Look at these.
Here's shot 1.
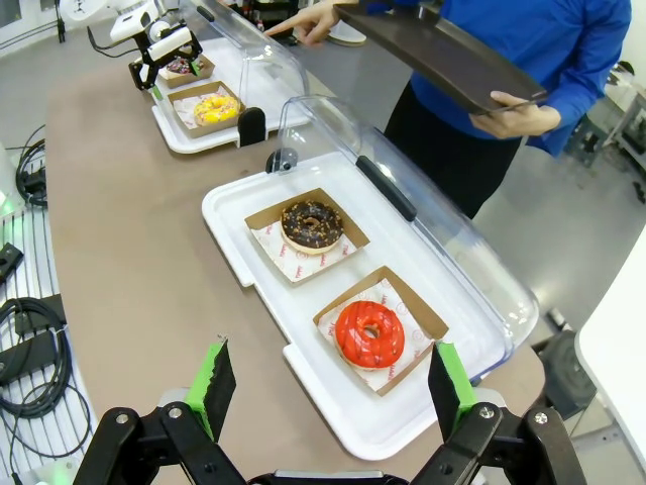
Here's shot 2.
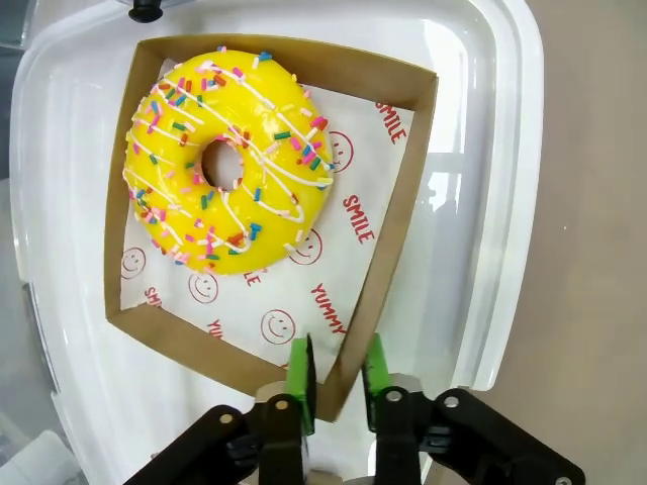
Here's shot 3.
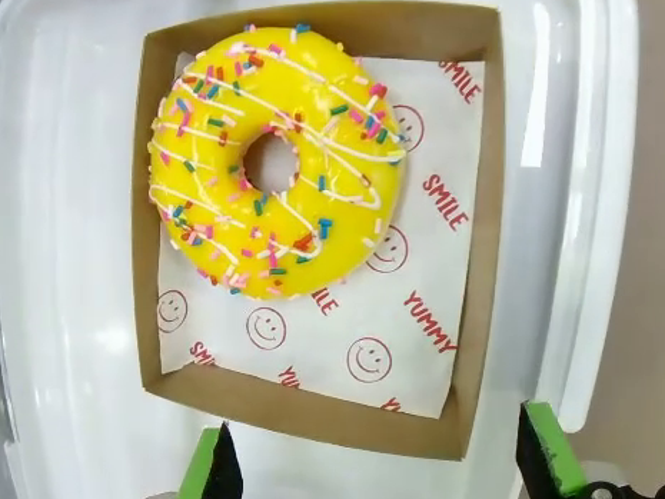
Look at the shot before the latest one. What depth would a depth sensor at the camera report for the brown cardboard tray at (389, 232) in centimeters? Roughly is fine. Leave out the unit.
14
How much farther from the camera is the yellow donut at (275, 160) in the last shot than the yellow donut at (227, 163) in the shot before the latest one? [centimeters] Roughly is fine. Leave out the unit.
4
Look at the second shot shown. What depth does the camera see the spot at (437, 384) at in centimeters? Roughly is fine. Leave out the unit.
16
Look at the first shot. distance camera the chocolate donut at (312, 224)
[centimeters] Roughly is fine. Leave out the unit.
54
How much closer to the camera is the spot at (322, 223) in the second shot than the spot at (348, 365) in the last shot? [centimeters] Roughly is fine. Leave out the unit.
4
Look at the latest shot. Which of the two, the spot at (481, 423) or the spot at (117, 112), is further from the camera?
spot at (117, 112)
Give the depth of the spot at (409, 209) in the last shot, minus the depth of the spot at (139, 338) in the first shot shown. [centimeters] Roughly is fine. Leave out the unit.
-24
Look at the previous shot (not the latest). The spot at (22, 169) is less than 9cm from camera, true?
no
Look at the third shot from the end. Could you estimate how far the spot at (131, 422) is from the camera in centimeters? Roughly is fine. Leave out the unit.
8
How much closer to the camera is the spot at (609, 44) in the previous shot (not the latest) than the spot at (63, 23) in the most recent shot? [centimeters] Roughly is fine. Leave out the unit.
12
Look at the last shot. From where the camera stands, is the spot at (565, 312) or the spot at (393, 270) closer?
spot at (565, 312)
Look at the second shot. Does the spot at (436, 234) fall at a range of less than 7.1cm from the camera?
no
